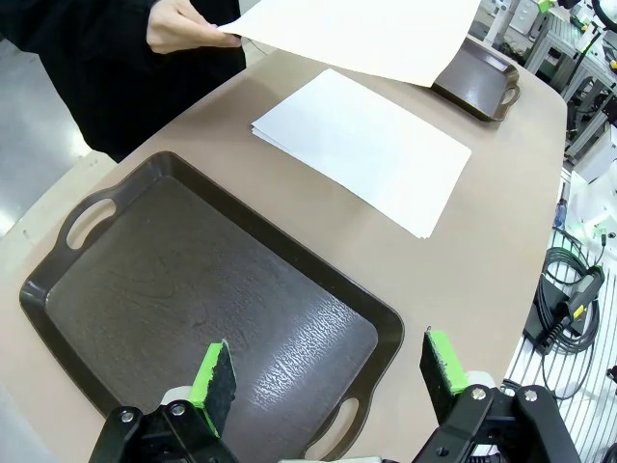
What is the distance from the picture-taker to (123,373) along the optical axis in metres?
0.321

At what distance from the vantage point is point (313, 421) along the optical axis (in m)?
0.325

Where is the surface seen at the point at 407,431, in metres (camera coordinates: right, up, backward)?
(0.109, -0.215, -0.331)

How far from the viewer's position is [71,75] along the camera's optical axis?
1.398ft

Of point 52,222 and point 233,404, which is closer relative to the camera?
point 233,404

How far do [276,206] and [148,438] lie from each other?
374 millimetres

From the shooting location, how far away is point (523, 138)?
0.584 metres

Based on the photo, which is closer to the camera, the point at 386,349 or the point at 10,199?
the point at 386,349

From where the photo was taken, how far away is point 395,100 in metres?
0.573

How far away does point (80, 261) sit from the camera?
1.220ft

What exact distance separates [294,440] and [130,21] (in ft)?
1.726

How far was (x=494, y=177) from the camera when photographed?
518 millimetres

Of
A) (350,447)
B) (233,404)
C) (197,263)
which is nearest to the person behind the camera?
(350,447)

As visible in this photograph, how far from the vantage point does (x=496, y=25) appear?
158.2cm

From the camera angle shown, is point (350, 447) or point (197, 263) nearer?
point (350, 447)

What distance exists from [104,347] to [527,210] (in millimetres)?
637

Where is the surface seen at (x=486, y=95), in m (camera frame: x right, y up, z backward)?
(0.371, 0.290, -0.618)

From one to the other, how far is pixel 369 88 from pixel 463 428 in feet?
1.968

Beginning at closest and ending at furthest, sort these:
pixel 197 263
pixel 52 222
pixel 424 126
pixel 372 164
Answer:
pixel 197 263 → pixel 372 164 → pixel 424 126 → pixel 52 222

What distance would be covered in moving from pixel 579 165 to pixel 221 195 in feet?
7.148

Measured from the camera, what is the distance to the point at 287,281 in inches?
15.52

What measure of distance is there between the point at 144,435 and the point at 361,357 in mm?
309

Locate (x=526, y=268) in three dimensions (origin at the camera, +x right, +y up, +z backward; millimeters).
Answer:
(325, -49, -446)
